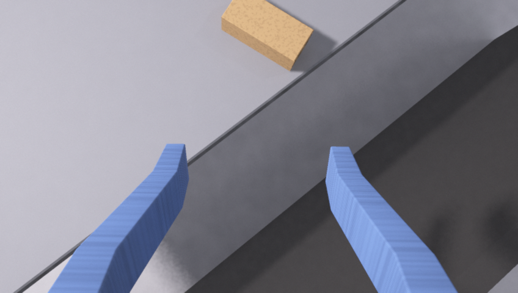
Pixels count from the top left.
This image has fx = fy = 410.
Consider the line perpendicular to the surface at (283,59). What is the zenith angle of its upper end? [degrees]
about 90°
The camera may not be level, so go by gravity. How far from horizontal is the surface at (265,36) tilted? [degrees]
about 0°
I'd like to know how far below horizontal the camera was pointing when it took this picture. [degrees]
about 81°
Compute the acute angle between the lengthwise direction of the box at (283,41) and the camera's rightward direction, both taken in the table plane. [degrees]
about 31°
